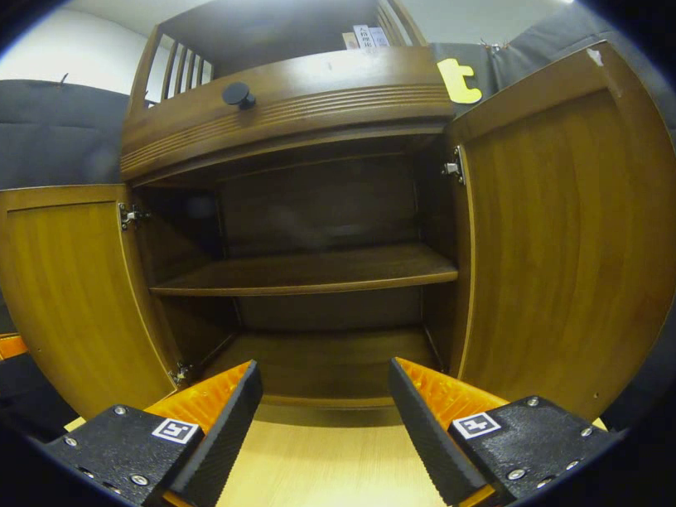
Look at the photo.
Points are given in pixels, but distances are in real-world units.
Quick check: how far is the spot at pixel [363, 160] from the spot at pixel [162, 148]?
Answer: 45.4 centimetres.
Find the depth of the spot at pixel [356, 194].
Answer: 63.5 centimetres.
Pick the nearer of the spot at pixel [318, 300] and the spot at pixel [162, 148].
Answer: The spot at pixel [162, 148].
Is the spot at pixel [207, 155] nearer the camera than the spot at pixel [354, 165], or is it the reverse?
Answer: The spot at pixel [207, 155].
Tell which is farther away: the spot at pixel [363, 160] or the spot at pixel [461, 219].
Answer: The spot at pixel [363, 160].
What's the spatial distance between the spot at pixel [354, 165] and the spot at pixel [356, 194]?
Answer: 8.3 centimetres.
